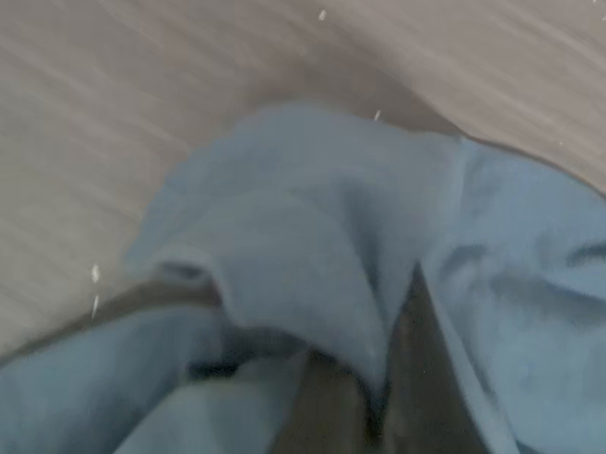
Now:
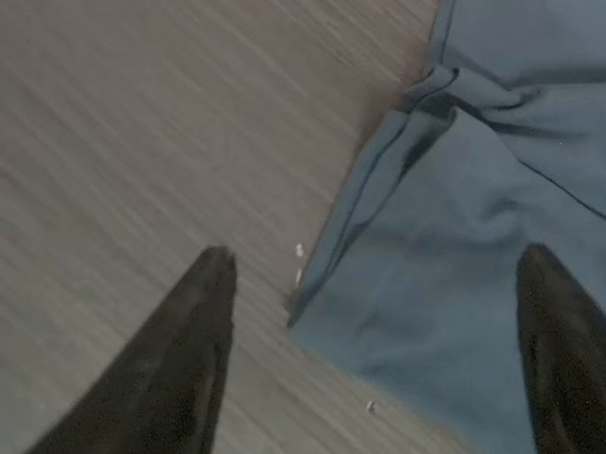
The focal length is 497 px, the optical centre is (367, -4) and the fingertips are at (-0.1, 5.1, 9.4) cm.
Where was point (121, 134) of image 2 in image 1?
out of view
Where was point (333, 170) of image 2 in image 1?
[138, 178]
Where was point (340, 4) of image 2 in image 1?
out of view
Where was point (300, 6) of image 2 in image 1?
out of view
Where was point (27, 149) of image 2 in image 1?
out of view
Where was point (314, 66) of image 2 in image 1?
[106, 64]
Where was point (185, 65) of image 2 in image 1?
out of view
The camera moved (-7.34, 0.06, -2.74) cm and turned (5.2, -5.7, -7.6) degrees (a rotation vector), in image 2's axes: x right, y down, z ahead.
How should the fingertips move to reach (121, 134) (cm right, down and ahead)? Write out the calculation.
In image 1: out of view, so can't triangulate
Estimated depth ~ 23.3 cm
Right of the camera ~ -11.6 cm
Down from the camera ~ 6.1 cm
From the fingertips = (right, down, depth) - fingertips = (-11.6, 6.1, 23.3) - (-0.1, 5.1, 9.4) = (-11.5, 1.0, 13.9) cm
Between the fingers? no
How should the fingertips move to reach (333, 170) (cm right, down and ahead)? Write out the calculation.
In image 1: (138, 178)
Lens distortion: small
Without the rotation = (138, 178) rotated by (-5.2, 5.7, 7.6) degrees = (164, 193)
Disparity in x = 164 - 333 = -169 px
Pixels from centre = 164 - 367 = -203 px
Depth = (focal length * move right - pixels from centre * move ahead) / disparity = (497 * (-7.34) - (-203) * (-2.74)) / (-169) = (-3647.98 - 556.22) / (-169) = -4204.2 / (-169) = 24.9 cm
Right of the camera ~ -1.7 cm
Down from the camera ~ 8.1 cm
From the fingertips = (right, down, depth) - fingertips = (-1.7, 8.1, 24.9) - (-0.1, 5.1, 9.4) = (-1.6, 3.0, 15.5) cm
Between the fingers? no
